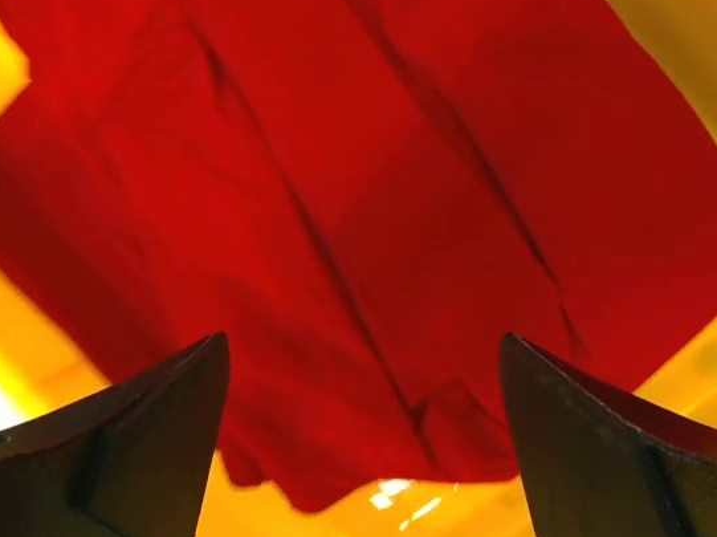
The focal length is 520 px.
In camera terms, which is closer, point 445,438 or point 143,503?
point 143,503

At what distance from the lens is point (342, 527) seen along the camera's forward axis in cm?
22.4

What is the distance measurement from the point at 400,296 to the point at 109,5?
160 mm

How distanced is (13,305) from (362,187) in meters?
0.13

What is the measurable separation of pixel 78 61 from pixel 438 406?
19.9 centimetres

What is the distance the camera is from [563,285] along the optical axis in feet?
0.64

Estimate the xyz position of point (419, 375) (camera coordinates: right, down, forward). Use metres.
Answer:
(0.025, 0.043, 0.209)

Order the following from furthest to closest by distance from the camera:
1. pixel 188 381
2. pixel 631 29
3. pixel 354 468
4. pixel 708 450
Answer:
pixel 354 468 → pixel 631 29 → pixel 188 381 → pixel 708 450

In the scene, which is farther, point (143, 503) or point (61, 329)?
point (61, 329)

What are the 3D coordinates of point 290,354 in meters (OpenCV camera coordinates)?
(-0.028, 0.036, 0.215)

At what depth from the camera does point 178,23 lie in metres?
0.20

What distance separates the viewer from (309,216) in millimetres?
210

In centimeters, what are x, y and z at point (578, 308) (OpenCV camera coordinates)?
(8.3, 1.5, 19.5)

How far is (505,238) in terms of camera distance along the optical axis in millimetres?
197

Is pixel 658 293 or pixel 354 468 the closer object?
pixel 658 293

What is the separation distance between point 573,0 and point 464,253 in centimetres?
9.6

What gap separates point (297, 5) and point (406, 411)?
0.16m

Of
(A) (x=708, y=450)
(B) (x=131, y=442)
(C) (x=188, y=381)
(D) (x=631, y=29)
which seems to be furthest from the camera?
(D) (x=631, y=29)

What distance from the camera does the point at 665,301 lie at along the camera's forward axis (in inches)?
7.45

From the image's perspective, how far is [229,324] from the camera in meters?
0.22

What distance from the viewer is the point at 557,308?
0.20 m

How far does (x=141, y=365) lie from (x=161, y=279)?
37mm

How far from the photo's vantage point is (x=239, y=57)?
0.649 feet
